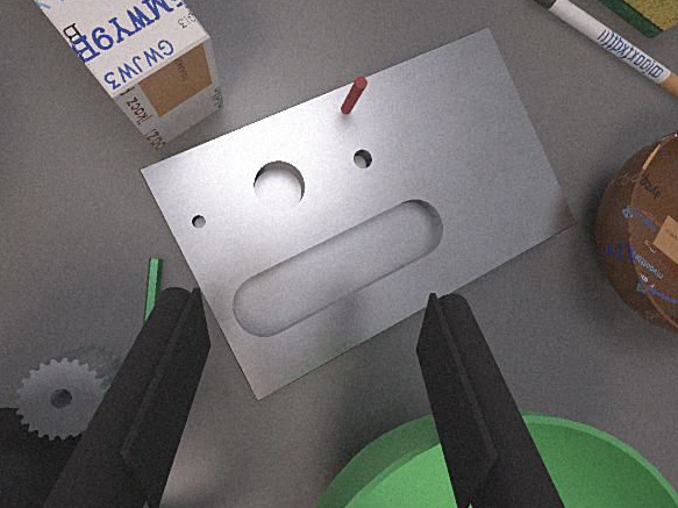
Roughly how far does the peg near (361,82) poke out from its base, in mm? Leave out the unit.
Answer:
23
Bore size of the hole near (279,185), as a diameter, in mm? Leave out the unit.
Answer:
20
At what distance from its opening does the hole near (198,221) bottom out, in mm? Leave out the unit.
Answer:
7
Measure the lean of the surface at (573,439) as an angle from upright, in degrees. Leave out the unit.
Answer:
19
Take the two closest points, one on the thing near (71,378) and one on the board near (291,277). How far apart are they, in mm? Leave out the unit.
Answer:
40
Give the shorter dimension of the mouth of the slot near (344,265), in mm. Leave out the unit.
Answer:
24
